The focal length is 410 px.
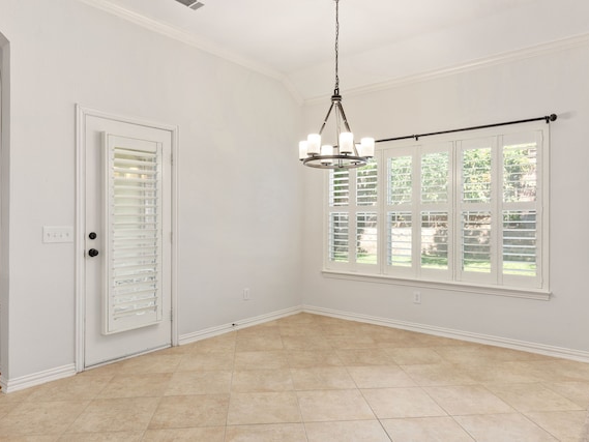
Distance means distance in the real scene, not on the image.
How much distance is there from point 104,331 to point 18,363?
25.1 inches

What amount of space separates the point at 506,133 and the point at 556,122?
0.41 meters

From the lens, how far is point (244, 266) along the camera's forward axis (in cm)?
483

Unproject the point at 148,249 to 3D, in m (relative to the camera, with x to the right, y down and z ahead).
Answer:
(-1.37, 0.27, 3.81)

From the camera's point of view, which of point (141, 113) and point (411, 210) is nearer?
point (141, 113)

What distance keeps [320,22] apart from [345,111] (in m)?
1.46

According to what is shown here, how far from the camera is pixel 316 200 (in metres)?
5.53

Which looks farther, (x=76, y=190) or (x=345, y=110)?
(x=345, y=110)

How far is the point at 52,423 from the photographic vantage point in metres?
2.52

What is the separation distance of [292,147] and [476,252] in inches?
104

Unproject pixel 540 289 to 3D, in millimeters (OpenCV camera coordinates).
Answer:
(2334, 647, 3907)

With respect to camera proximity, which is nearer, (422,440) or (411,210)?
(422,440)

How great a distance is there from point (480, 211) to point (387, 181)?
1.10 metres

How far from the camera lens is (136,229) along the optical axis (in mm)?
3712

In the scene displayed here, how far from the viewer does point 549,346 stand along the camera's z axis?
12.7ft

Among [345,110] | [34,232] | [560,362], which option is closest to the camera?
[34,232]

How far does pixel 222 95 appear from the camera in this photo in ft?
14.9

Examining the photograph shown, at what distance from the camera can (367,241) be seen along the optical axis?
505 cm

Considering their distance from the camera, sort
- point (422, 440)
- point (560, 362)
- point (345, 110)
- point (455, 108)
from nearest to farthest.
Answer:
point (422, 440) < point (560, 362) < point (455, 108) < point (345, 110)

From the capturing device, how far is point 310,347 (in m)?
4.10

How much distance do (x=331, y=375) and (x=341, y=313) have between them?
6.33 ft

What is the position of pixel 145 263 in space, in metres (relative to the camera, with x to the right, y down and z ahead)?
(-1.39, 0.39, 3.78)

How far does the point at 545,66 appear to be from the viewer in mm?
3915
